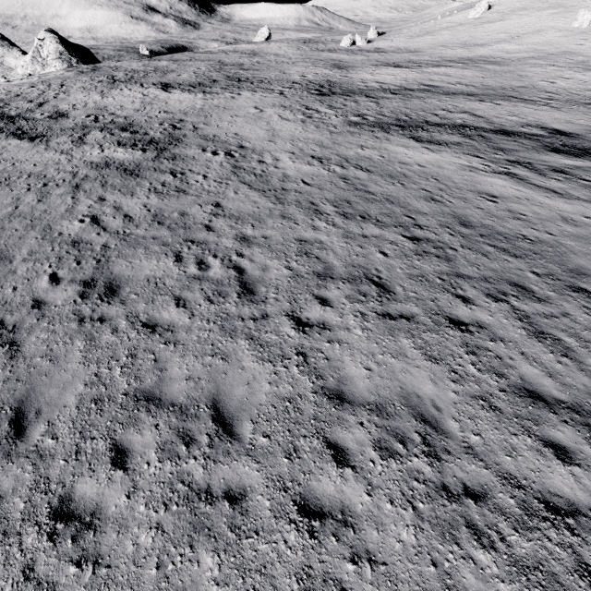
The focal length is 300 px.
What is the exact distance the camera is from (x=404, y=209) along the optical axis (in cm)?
1266

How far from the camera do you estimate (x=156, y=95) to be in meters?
32.1

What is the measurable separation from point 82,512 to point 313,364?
4884 mm

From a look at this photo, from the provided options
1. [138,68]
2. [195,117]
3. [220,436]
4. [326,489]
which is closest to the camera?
[326,489]

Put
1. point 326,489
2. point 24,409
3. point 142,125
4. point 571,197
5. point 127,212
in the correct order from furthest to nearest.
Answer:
point 142,125, point 571,197, point 127,212, point 24,409, point 326,489

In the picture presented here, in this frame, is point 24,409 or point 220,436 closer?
point 220,436

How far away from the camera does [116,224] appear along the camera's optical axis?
11.8 m

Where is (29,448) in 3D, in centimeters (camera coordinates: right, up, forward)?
(-508, -291, 563)

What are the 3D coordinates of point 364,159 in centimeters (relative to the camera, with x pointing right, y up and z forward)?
(400, 792, 1719)

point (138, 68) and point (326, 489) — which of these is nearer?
point (326, 489)

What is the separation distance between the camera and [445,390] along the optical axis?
6.48m

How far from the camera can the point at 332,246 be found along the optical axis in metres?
10.6

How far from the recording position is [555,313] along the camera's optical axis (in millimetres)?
8148

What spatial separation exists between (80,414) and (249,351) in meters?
3.68

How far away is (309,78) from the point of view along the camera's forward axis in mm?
41094

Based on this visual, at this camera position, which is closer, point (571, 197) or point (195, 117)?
point (571, 197)

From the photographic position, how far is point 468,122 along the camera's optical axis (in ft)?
76.2

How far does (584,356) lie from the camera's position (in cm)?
710

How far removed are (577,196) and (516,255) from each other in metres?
7.02

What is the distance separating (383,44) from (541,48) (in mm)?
33000

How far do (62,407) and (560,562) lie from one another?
362 inches

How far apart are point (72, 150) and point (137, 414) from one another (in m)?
20.2

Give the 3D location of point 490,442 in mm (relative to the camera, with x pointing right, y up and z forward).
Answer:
(3749, -2827, 5672)
